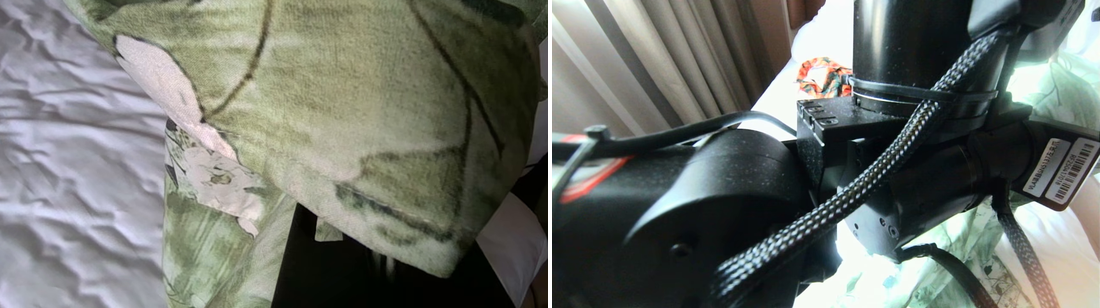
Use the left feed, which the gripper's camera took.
depth to the bed near (9, 122) (centimetres) = 57.8
further back: the spot at pixel (46, 286) or the spot at pixel (123, 95) = spot at pixel (123, 95)
the spot at pixel (114, 280) depth from viewpoint (centimetres) = 47.8
estimated depth of the spot at pixel (76, 139) (centimetres) = 57.5
Euclidean distance the bed near (9, 122) to the spot at pixel (123, 95) (centimetres) = 14.4
